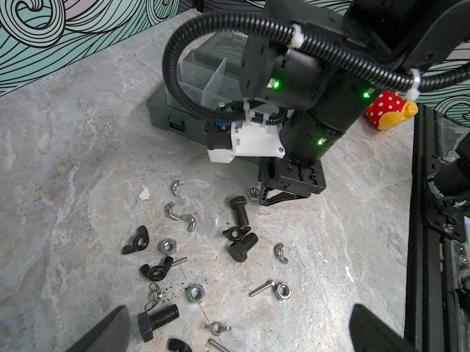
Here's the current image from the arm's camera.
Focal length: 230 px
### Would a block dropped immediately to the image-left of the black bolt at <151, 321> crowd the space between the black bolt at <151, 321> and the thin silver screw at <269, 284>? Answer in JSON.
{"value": "no"}

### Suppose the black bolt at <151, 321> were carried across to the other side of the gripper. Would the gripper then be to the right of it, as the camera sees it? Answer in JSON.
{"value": "no"}

